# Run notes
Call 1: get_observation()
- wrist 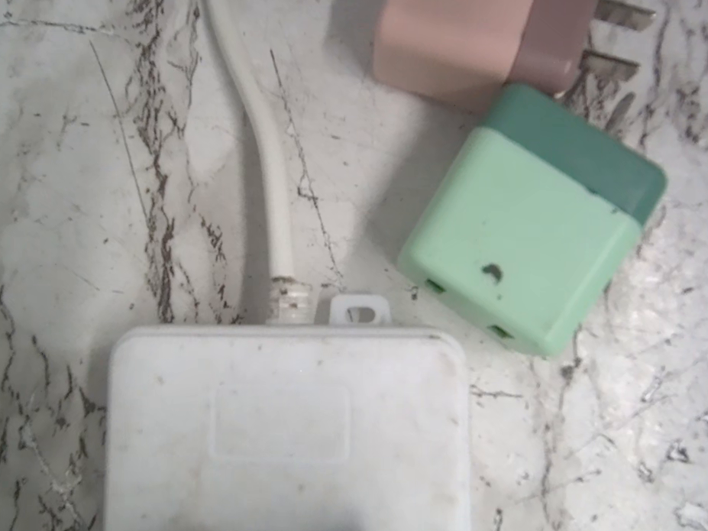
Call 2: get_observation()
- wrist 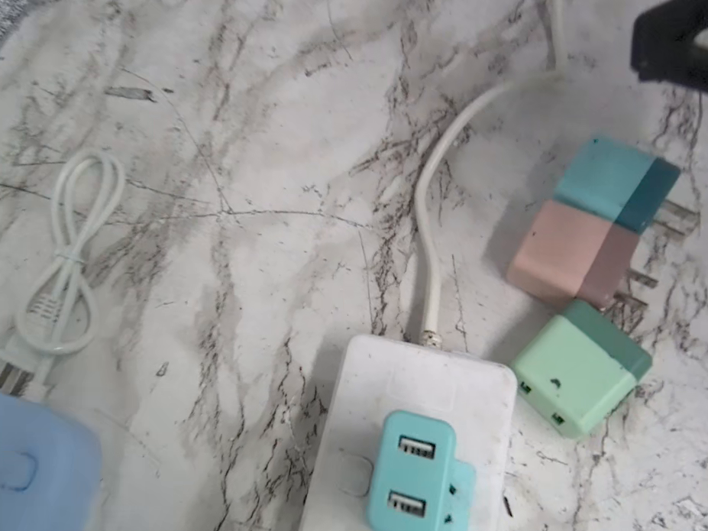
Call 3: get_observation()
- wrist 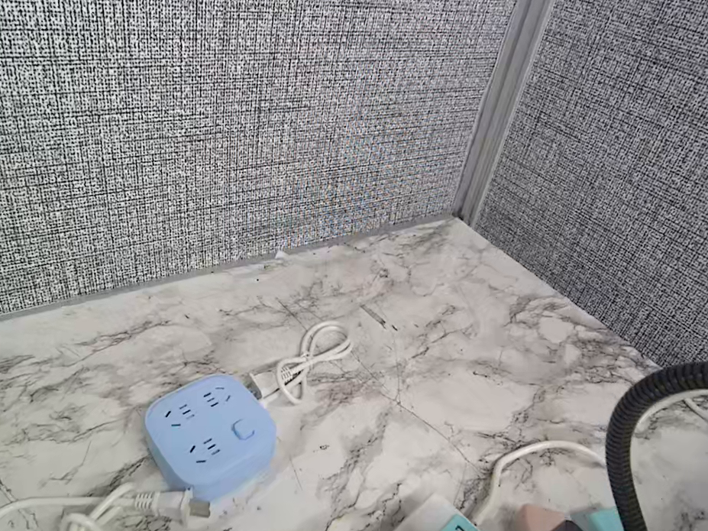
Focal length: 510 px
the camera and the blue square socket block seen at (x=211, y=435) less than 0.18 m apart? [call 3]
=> no
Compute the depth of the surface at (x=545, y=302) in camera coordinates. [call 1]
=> 0.107 m
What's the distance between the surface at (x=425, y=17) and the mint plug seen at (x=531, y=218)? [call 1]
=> 0.045 m
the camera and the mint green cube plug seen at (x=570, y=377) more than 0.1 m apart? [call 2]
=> yes
